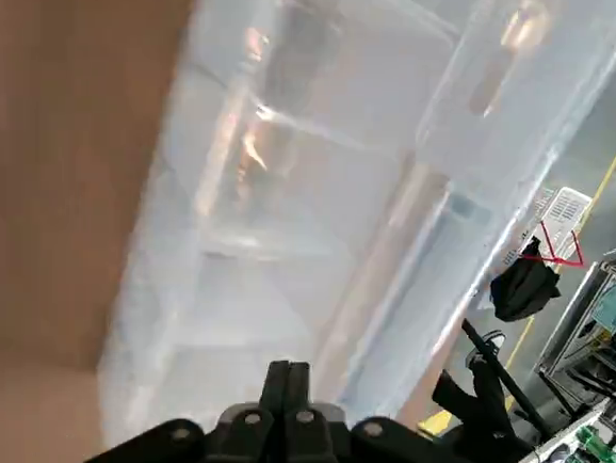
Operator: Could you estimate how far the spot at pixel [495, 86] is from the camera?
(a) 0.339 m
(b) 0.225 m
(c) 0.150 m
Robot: (b)
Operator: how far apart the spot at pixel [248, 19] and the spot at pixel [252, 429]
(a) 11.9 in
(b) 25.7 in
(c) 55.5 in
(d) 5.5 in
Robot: (d)
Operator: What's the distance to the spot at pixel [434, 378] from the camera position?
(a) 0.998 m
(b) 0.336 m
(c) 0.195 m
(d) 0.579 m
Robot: (d)
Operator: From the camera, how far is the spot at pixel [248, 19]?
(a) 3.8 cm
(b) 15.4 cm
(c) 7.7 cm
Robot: (b)
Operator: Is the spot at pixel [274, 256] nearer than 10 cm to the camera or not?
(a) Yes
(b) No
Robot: (b)
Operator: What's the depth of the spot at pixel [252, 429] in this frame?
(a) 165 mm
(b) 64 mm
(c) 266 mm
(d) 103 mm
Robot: (d)
